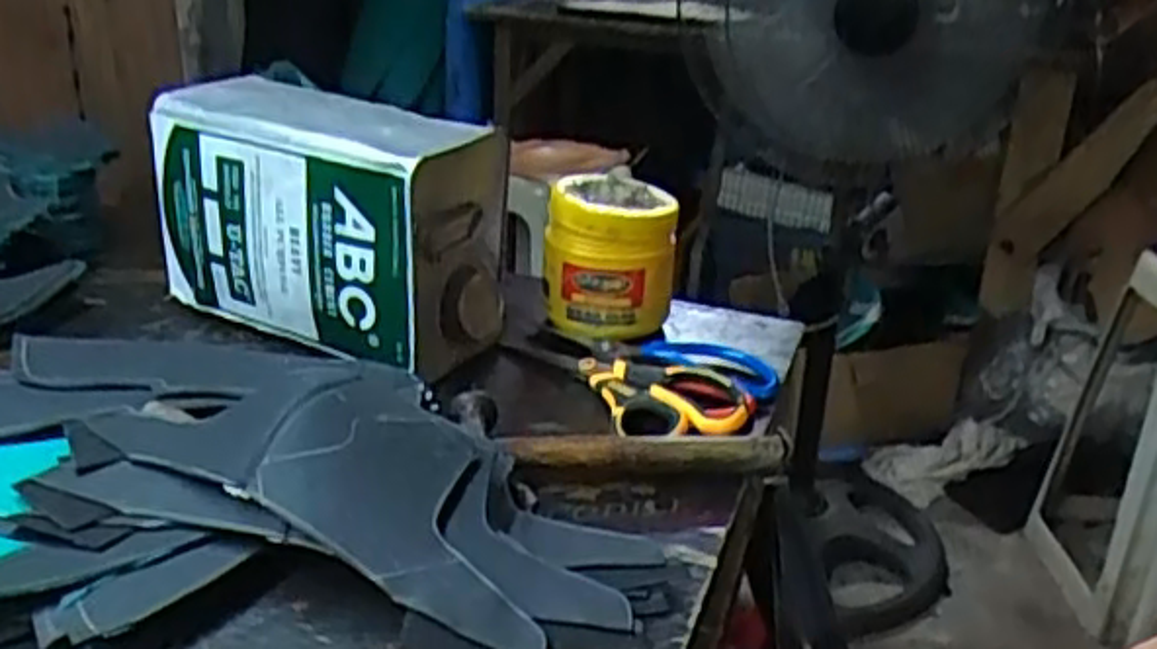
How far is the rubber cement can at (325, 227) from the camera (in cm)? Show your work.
Edge pixels: (155, 185), (498, 261)
Actual size ~ 24.7 cm
Size in pixels = sqrt((498 - 155)**2 + (261 - 185)**2) = 351 px
Focal length ~ 1090 px
Depth = focal length * actual size / size in pixels = 1090 * 24.7 / 351 = 76.7 cm
